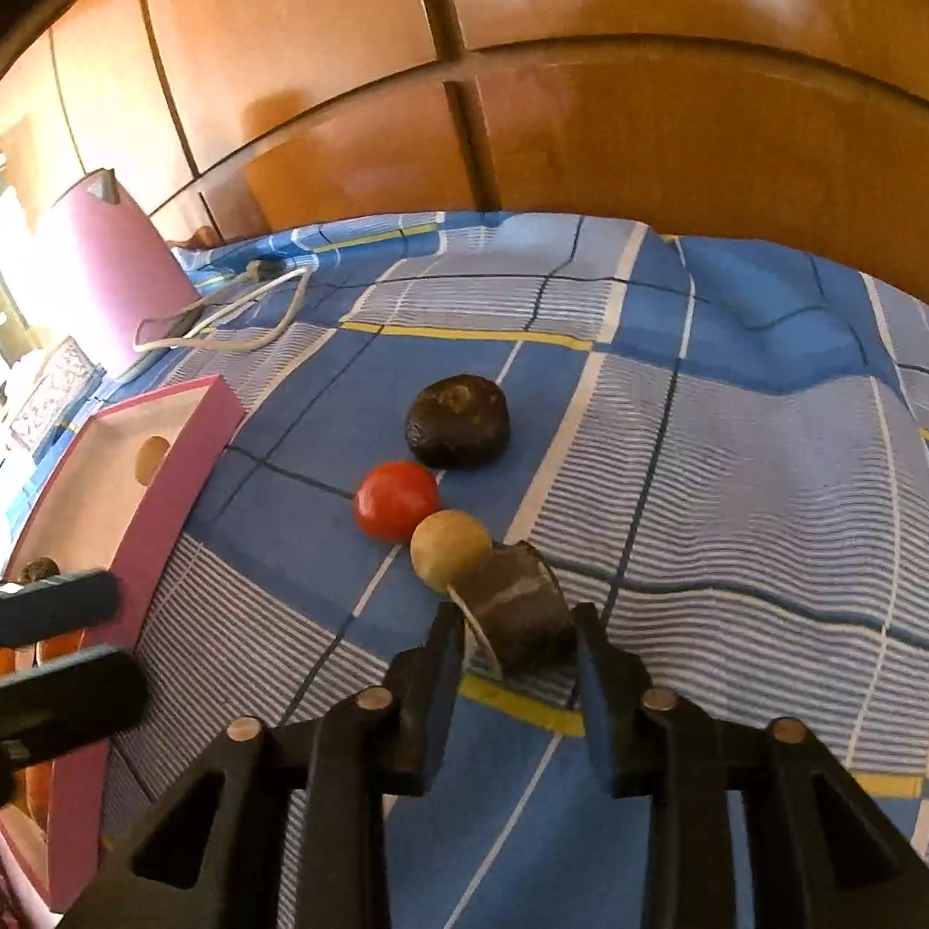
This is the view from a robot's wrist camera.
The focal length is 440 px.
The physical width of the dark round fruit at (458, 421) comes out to 41 mm.
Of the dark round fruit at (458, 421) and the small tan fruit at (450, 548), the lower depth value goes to the small tan fruit.
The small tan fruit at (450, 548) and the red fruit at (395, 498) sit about 29 mm from each other.
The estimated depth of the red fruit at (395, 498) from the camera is 142 mm.
